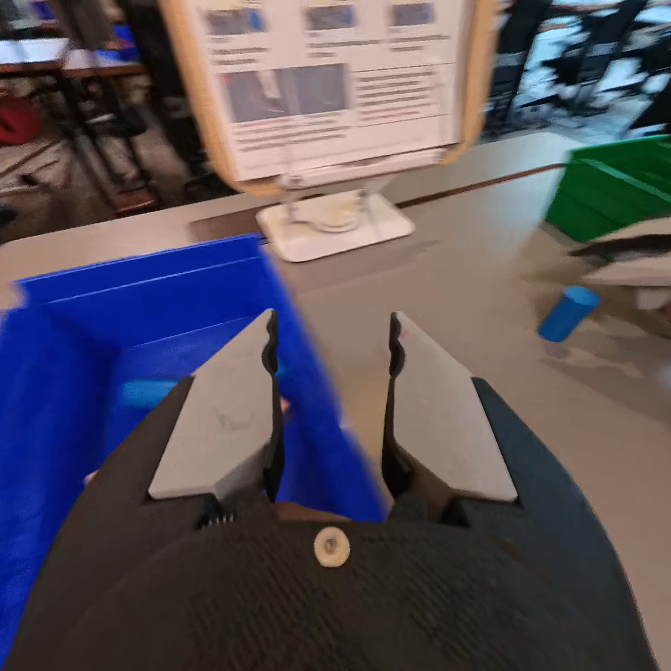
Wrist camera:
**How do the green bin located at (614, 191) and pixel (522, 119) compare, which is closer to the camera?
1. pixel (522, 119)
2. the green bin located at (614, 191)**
2. the green bin located at (614, 191)

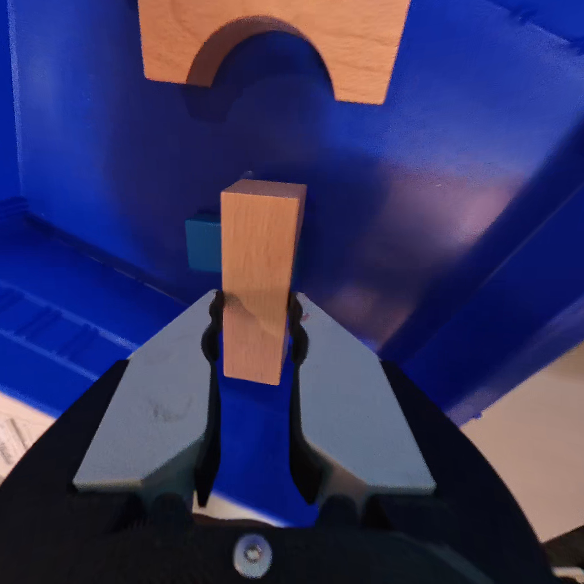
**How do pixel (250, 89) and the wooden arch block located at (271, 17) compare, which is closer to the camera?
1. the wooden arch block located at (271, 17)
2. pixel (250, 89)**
1. the wooden arch block located at (271, 17)

